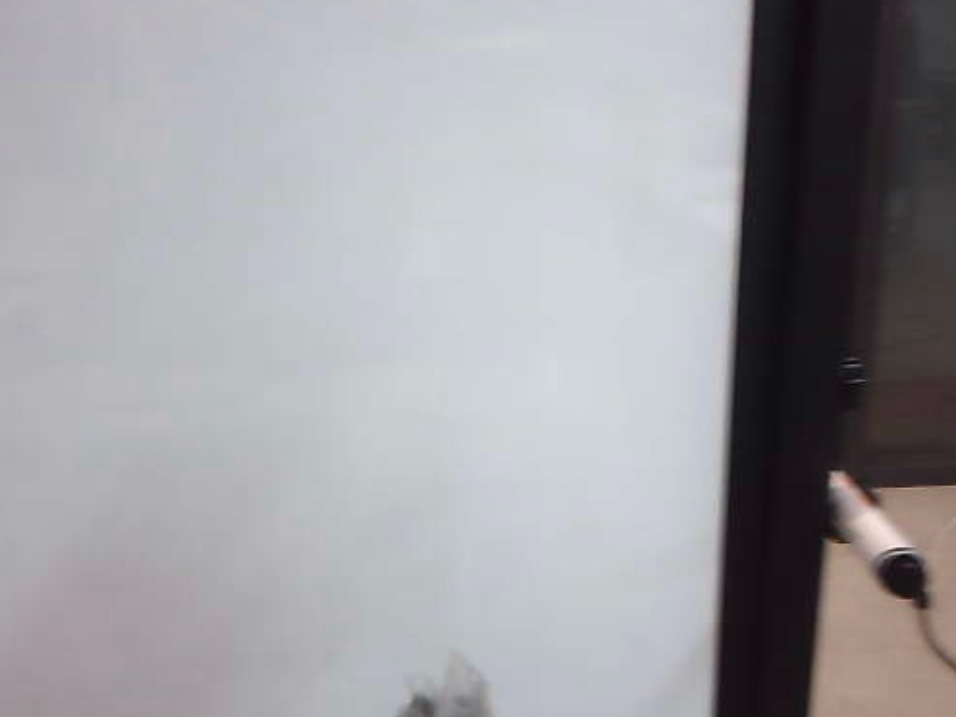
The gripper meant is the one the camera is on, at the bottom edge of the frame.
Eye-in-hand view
The forward offset of the whiteboard @ x=320, y=230 from the gripper's fingertips along the gripper's pointing direction is 21.8cm.
